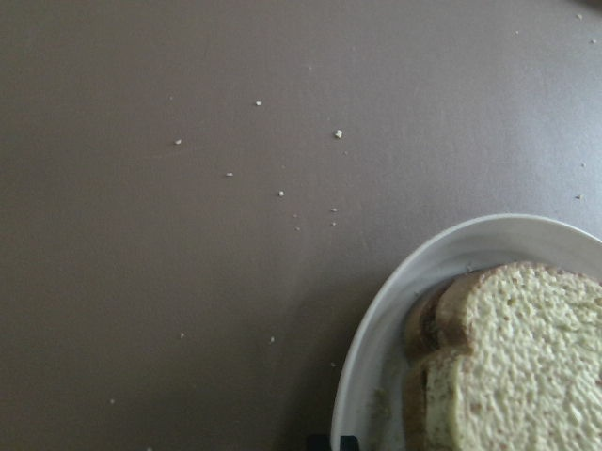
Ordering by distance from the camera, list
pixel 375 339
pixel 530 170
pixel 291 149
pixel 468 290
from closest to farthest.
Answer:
pixel 468 290 < pixel 375 339 < pixel 291 149 < pixel 530 170

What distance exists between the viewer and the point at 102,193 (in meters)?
0.169

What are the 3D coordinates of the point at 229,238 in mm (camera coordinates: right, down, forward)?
(-29, 4, 179)

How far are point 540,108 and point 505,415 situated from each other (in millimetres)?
195

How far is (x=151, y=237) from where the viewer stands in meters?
0.170

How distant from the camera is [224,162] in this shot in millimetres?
188

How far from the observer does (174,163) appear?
18.1 centimetres

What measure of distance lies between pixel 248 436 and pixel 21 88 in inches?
6.28

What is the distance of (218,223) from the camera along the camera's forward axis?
18.0 cm

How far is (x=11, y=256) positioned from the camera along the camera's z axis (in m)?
0.153

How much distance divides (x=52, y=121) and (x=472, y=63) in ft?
0.722

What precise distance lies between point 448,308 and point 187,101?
0.450ft

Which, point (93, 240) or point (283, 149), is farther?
point (283, 149)

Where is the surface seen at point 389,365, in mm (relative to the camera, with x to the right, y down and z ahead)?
(36, 56, 178)

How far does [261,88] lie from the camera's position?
0.204 meters

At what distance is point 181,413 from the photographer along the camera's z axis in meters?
0.155

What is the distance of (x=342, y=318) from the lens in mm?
184

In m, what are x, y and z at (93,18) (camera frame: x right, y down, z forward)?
(-0.090, -0.091, 0.188)

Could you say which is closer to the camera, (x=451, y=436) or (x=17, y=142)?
(x=451, y=436)

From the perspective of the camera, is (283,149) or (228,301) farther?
(283,149)

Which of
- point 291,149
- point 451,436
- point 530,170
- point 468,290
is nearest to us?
point 451,436

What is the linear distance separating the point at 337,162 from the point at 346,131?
0.018m

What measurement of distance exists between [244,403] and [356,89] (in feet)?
0.510
